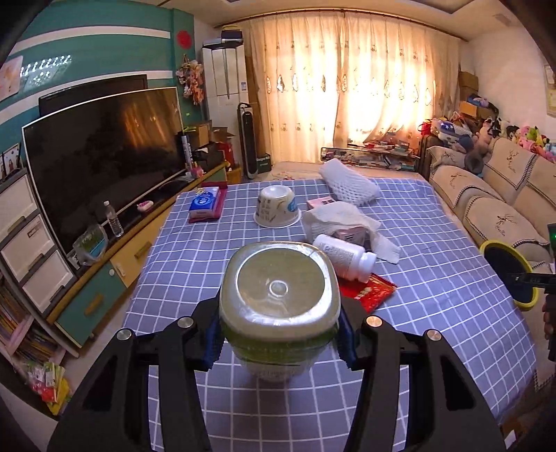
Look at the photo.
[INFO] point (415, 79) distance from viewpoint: 179.6 centimetres
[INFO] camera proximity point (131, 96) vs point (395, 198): point (395, 198)
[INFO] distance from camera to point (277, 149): 283.8 centimetres
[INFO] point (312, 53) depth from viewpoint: 200.3 centimetres
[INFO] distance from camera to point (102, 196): 106.6 centimetres
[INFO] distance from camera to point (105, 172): 107.1 centimetres
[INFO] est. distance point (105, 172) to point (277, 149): 224.0 centimetres
